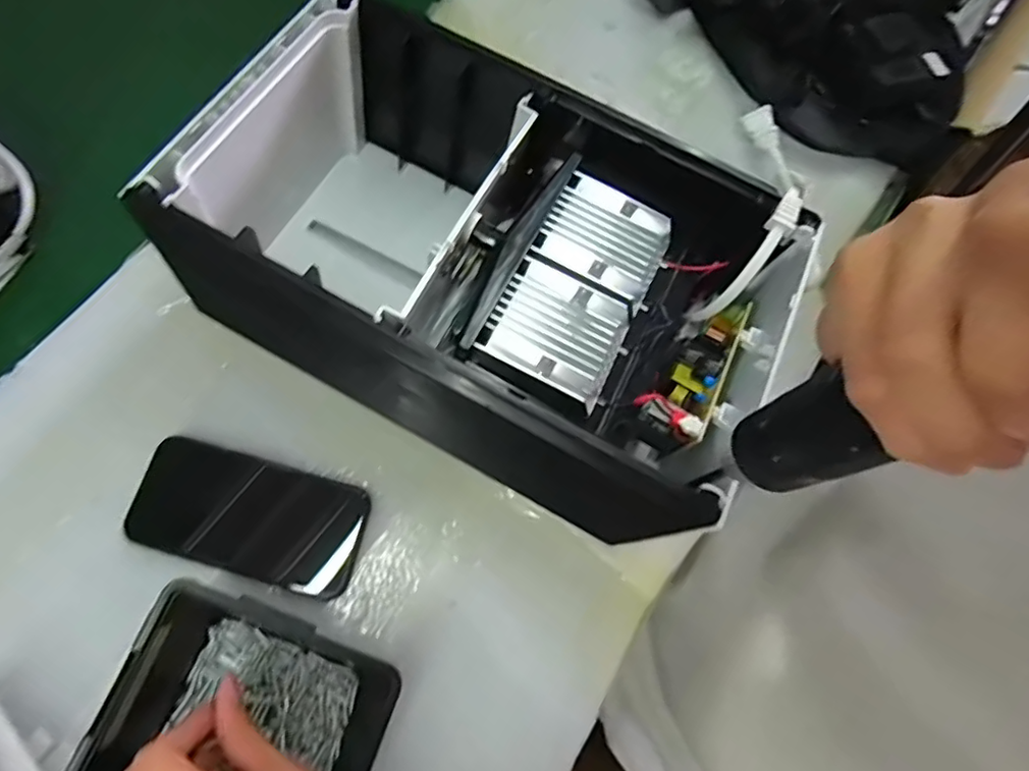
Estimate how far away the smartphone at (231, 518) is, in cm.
39.1
